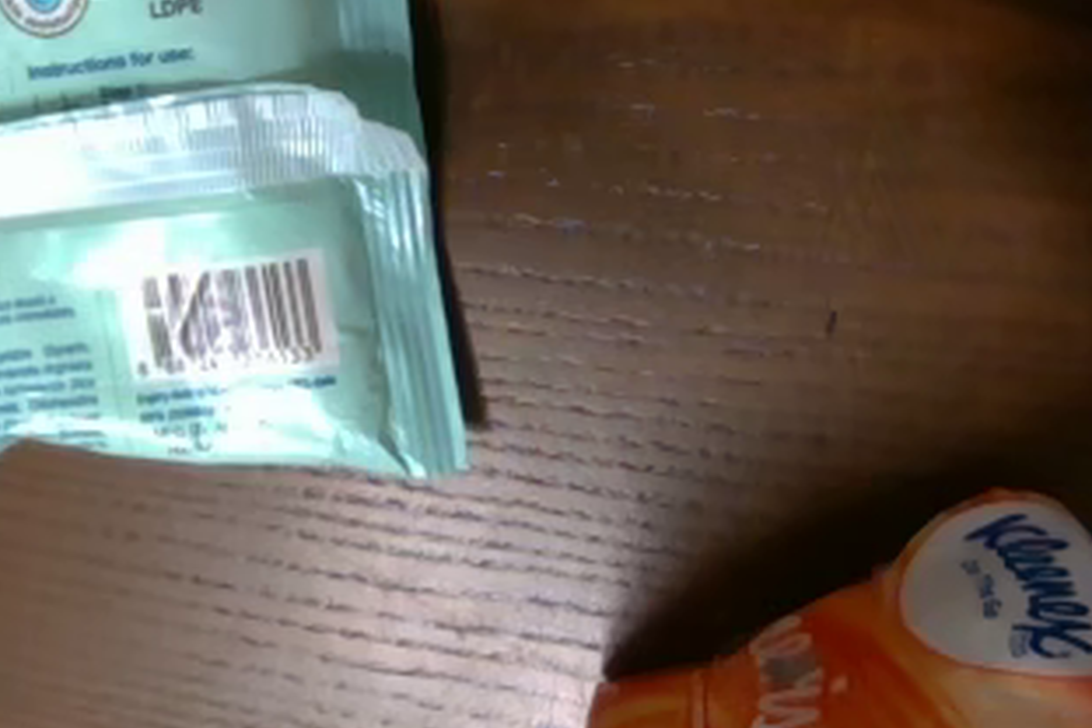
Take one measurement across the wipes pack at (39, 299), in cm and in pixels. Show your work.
Physical span ≈ 4.4 cm
Edges: (31, 121), (47, 439)
Span in pixels = √((47 - 31)² + (439 - 121)²) = 318 px
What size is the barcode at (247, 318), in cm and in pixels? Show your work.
Physical span ≈ 2.8 cm
Edges: (130, 332), (331, 308)
Span in pixels = √((331 - 130)² + (332 - 308)²) = 202 px
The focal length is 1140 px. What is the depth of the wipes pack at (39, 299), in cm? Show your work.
Distance = focal length · physical span / span in pixels = 1140 · 4.4 / 318 = 15.8 cm
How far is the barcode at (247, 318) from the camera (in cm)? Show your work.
Distance = focal length · physical span / span in pixels = 1140 · 2.8 / 202 = 15.8 cm
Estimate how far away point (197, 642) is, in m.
0.19
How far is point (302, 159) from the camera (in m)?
0.14
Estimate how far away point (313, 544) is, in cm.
18.0
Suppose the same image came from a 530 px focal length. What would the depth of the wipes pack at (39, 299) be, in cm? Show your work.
Distance = focal length · physical span / span in pixels = 530 · 4.4 / 318 = 7.3 cm
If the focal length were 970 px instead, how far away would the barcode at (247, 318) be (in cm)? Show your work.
Distance = focal length · physical span / span in pixels = 970 · 2.8 / 202 = 13.4 cm
